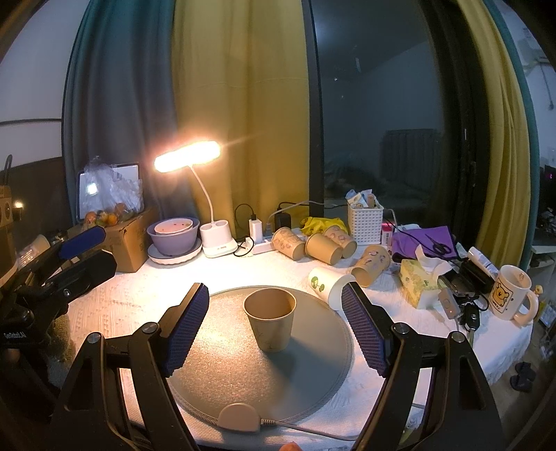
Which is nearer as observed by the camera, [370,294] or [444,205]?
[370,294]

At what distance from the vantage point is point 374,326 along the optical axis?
0.07m

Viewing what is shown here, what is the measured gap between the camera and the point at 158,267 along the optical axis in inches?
20.94

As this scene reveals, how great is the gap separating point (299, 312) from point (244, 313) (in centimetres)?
10.1

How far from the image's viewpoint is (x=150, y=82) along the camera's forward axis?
476 mm

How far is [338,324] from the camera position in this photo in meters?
0.33

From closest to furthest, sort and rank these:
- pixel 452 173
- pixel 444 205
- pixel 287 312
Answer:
pixel 287 312
pixel 452 173
pixel 444 205

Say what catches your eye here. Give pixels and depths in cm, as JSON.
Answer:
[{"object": "round grey mat", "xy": [313, 364], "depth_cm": 25.7}, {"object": "brown cup", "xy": [270, 321], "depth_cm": 24.9}]

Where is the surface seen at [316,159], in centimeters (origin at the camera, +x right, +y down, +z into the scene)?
(13.1, -21.9, 65.7)

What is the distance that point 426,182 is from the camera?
87.0cm

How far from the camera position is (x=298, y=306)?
38.5 cm

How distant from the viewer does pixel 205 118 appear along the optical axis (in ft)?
1.66

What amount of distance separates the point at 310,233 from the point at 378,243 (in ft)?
0.72

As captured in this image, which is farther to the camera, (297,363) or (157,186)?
(157,186)

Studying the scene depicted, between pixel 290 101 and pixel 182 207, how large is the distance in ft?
1.49

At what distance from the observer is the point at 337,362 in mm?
256

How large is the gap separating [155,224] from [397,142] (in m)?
1.00

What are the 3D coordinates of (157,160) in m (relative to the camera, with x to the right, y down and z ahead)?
(-0.269, -0.153, 0.418)
